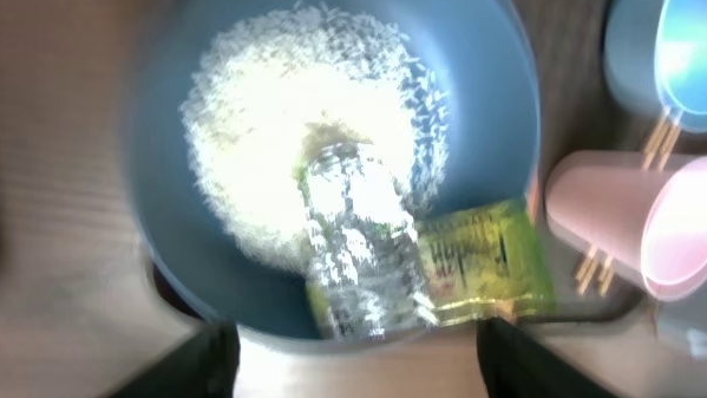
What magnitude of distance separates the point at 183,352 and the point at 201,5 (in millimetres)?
169

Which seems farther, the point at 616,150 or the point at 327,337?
the point at 616,150

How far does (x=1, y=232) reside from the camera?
0.184 meters

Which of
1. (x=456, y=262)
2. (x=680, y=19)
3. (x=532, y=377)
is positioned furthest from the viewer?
(x=680, y=19)

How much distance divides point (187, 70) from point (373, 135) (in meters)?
0.104

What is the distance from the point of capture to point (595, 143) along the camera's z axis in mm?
286

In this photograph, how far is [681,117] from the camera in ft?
0.828

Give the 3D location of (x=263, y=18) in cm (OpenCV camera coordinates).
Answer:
(-4.5, -9.1, 19.3)

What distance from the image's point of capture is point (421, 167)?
0.798ft

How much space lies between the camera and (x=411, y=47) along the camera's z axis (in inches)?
8.72

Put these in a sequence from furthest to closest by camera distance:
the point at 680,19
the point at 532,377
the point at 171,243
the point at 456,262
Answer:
the point at 680,19 > the point at 456,262 > the point at 171,243 > the point at 532,377

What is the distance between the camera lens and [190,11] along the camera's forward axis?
18.3 centimetres

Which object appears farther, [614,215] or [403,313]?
[614,215]

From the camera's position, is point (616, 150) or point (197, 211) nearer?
point (197, 211)

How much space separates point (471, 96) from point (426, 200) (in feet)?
0.230

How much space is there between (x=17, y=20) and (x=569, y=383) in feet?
0.767

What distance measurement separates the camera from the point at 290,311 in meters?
0.204

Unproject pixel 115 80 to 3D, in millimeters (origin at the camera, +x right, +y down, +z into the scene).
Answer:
(-113, -56, 182)

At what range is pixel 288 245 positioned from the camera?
0.229 meters

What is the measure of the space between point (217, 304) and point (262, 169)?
7.4 cm

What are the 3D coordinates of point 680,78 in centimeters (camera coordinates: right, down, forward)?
(24.7, -9.1, 28.2)

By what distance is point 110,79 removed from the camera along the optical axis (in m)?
0.182

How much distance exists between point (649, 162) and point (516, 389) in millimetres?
322
